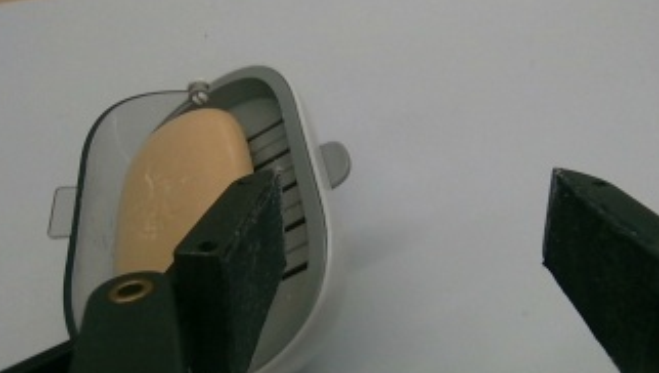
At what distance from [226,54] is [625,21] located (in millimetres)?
276

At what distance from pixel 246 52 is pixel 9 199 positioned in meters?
0.150

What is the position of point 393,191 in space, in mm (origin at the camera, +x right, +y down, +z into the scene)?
(33, 2, 221)

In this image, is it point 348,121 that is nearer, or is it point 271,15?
point 348,121

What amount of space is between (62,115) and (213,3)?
128 millimetres

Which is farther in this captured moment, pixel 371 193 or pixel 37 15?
pixel 37 15

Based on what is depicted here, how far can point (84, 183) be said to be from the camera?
0.755 feet

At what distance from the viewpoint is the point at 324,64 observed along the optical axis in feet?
0.912

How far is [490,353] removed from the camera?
0.173m

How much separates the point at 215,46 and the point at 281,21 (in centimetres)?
4.8

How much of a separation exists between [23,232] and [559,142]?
10.70 inches

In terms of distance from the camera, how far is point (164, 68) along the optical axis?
282mm

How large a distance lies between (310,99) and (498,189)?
0.387ft

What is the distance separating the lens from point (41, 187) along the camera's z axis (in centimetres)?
23.3

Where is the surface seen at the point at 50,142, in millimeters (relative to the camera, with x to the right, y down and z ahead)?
(-149, -24, 250)

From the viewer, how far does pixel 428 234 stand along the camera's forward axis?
0.206 m

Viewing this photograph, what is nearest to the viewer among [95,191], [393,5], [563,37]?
[95,191]

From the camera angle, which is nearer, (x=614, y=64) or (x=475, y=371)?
(x=475, y=371)

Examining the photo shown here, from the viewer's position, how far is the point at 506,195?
0.215m

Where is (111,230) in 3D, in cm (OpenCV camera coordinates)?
(-10.0, 2.0, 21.4)

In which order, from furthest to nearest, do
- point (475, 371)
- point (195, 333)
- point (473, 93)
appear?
point (473, 93) > point (475, 371) > point (195, 333)

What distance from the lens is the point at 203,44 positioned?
0.295 meters

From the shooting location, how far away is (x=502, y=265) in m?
0.194
